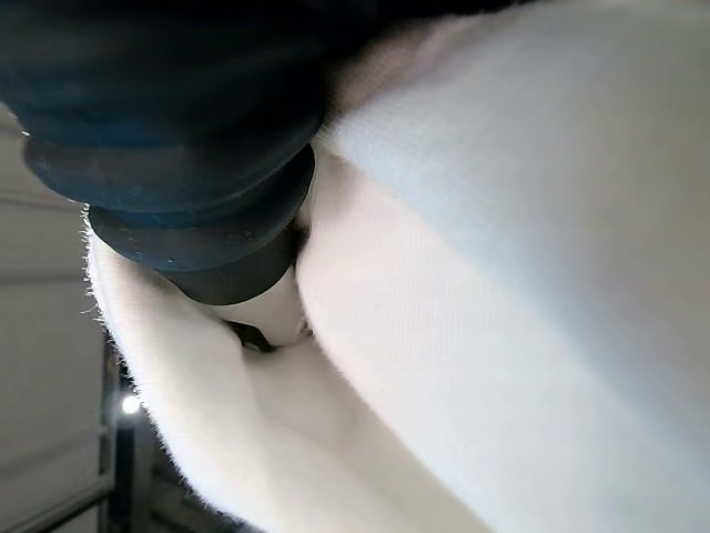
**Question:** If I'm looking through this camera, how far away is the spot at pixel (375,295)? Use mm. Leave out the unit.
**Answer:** 73

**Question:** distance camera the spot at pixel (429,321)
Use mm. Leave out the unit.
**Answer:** 70

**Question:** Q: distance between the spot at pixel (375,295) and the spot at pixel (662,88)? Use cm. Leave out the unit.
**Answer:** 5.6

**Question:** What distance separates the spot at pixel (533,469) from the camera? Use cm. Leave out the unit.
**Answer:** 6.7

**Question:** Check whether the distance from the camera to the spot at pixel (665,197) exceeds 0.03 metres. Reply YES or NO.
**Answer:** YES

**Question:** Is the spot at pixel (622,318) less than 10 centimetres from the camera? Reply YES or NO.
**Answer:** YES

